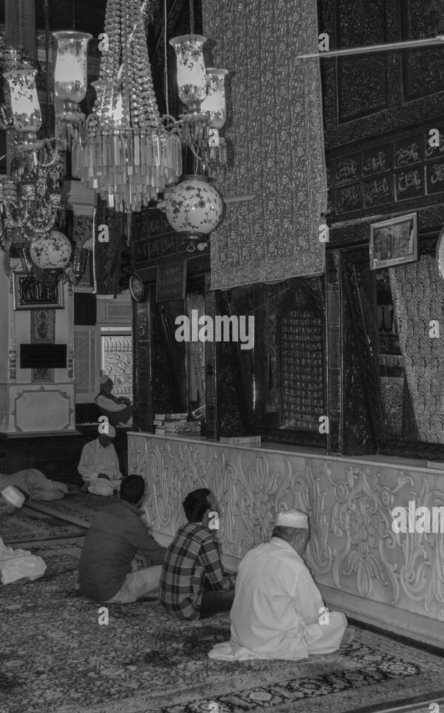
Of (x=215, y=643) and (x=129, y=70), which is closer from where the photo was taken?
(x=129, y=70)

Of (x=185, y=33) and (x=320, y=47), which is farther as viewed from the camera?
(x=185, y=33)

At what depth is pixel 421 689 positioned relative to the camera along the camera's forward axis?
3624 millimetres

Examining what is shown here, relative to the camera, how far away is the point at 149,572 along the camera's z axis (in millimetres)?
5169

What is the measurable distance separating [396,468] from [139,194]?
188 cm

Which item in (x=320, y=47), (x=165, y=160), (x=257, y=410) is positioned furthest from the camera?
(x=257, y=410)

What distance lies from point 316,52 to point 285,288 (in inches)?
59.6

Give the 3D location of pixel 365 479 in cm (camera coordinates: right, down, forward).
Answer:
(76, 65, 468)

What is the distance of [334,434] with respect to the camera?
5.08 metres

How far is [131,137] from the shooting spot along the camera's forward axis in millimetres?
3532

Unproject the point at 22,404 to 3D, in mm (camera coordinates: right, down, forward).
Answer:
(-2349, 562, 10390)

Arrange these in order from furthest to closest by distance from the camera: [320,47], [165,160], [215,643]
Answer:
[320,47], [215,643], [165,160]

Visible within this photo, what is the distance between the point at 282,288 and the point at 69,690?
10.1 ft

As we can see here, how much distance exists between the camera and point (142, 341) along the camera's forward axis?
24.5ft

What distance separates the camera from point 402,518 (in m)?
4.41

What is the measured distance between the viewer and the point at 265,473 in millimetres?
5520

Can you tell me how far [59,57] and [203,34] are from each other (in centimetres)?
296

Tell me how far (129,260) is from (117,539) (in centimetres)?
316

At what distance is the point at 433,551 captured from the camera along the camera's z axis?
13.8 ft

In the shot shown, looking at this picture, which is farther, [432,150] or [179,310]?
[179,310]

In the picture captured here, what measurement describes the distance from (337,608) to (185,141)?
2685 millimetres

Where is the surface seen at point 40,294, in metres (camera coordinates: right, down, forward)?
(-2.13, -0.72, 10.37)

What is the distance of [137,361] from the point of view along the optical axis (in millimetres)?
7529
